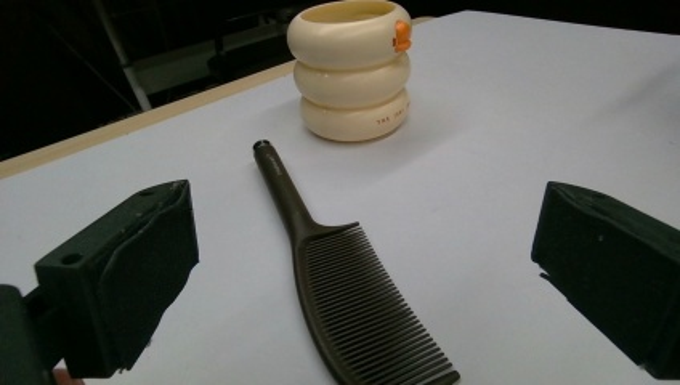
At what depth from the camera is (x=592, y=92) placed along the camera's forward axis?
0.347 metres

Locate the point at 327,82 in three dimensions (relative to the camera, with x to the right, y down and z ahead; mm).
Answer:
(-10, -87, 276)

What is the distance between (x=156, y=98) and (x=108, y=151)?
4.544 ft

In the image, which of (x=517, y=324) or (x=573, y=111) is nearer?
(x=517, y=324)

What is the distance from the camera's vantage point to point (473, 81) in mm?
390

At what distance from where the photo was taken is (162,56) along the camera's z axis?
4.806ft

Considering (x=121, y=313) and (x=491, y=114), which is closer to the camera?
(x=121, y=313)

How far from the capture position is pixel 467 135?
0.304 metres

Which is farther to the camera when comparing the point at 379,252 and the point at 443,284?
the point at 379,252

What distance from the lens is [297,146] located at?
31.5 centimetres

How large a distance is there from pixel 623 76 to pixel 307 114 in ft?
1.118

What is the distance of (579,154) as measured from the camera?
0.269 m

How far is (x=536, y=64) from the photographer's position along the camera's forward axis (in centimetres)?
41.2

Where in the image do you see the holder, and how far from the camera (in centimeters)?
(350, 68), 26.4 centimeters

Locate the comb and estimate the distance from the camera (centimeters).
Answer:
(345, 295), 18.6 centimeters

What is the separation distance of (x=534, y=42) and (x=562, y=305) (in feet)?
1.402

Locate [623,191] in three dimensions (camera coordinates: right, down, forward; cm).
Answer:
(19.1, -0.1, 23.3)

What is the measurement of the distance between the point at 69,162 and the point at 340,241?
28.9 centimetres

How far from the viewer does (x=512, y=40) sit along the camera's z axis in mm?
484
